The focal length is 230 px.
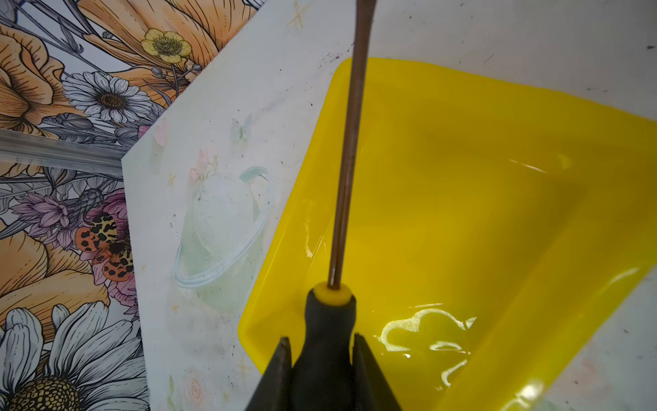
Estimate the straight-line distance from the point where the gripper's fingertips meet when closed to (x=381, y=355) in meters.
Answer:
0.158

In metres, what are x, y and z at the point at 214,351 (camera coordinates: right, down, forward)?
(-0.172, 0.205, 0.361)

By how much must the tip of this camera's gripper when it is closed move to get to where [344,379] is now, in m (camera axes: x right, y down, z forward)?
(0.006, -0.003, -0.025)

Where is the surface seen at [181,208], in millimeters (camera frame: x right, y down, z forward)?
(-257, -6, 417)

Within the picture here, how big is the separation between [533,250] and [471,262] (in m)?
0.038

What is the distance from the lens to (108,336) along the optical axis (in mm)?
491

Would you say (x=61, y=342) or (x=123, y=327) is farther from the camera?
(x=123, y=327)

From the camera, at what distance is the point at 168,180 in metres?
0.444

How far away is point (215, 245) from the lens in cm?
36.3

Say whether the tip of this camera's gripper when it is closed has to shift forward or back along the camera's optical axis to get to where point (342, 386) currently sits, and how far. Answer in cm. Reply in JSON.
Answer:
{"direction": "back", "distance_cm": 2.8}

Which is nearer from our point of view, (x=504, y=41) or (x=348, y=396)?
(x=348, y=396)

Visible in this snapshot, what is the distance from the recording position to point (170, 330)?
43.2 centimetres

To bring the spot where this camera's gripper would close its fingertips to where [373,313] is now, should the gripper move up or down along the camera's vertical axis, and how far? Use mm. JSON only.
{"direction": "down", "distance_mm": 43}

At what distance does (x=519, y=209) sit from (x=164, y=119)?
565mm

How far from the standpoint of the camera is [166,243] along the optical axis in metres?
0.444

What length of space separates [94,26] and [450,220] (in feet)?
1.543

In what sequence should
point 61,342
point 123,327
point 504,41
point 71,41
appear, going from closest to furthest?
point 504,41
point 71,41
point 61,342
point 123,327

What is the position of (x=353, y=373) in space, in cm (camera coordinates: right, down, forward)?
(0.9, 4.6, 7.0)

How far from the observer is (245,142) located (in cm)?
32.8

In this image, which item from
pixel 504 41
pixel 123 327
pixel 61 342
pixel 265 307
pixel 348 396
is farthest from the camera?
pixel 123 327

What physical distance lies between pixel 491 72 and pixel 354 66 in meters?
0.165

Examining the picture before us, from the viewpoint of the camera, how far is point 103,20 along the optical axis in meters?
0.289

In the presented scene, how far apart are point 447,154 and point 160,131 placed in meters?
0.520

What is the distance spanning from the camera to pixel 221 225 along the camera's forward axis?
35.6cm

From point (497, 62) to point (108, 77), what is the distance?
51.6cm

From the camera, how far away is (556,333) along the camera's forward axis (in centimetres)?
10.6
